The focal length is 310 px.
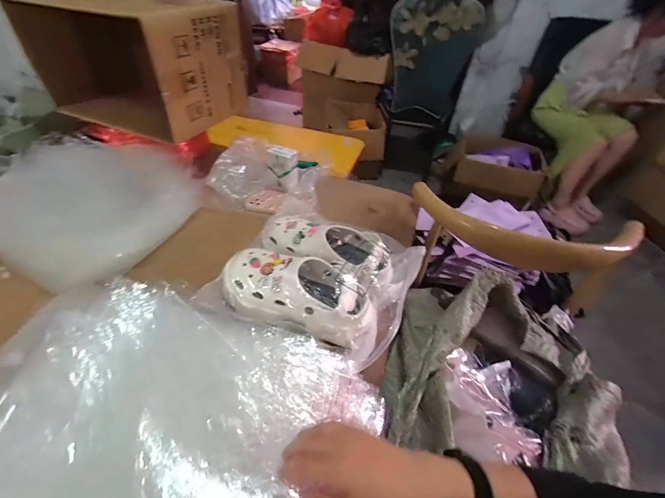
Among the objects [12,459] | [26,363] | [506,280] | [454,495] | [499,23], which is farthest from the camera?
[499,23]

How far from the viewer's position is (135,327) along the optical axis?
0.446 metres

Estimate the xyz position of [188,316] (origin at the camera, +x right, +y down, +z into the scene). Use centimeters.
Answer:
(-21.7, 10.2, 46.3)

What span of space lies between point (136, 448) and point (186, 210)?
0.479 metres

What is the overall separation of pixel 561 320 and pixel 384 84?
1683 millimetres

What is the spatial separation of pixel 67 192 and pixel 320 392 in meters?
0.616

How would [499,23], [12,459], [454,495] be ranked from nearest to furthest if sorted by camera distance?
[454,495] < [12,459] < [499,23]

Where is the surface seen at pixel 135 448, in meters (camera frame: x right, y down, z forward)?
(-0.234, 0.237, 0.366)

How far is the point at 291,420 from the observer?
39.3cm

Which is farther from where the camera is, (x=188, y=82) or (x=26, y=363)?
(x=188, y=82)

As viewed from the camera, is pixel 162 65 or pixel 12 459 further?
pixel 162 65

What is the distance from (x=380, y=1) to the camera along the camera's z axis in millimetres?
1829

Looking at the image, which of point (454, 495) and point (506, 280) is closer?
point (454, 495)

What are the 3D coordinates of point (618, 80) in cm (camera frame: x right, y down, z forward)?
(126.6, -74.5, 136.4)

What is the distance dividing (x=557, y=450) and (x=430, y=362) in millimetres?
224

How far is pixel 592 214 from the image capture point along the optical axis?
5.245ft

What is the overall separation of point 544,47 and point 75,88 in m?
2.031

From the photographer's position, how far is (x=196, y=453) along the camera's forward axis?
368 millimetres

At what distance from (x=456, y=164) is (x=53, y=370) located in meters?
1.758

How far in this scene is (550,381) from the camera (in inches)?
25.52

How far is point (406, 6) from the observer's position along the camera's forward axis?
1361mm

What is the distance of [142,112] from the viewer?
2.687 ft

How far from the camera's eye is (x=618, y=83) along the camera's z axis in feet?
4.563
